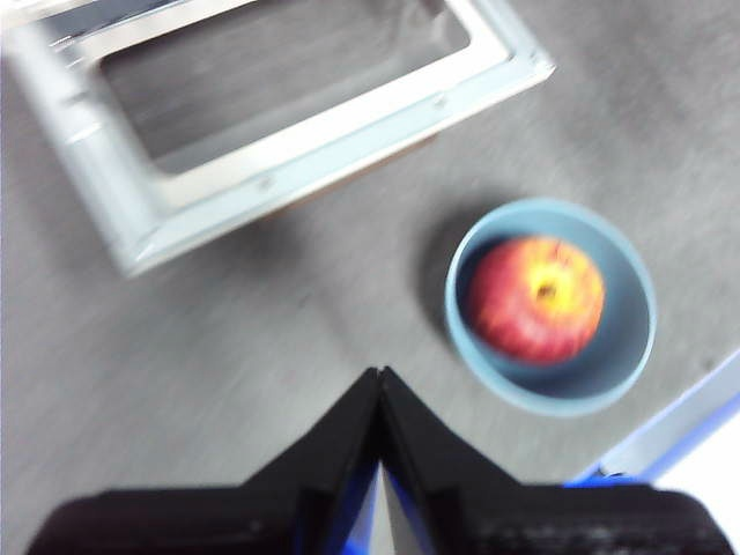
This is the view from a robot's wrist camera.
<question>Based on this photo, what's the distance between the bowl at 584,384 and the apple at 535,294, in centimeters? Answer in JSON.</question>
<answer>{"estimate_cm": 5.8}</answer>
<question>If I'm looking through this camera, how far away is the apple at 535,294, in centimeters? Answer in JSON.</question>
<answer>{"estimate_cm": 29.3}</answer>
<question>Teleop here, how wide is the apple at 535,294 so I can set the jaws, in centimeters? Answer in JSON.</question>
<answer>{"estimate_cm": 7.2}</answer>
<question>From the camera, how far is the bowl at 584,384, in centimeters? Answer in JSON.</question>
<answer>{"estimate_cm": 29.6}</answer>
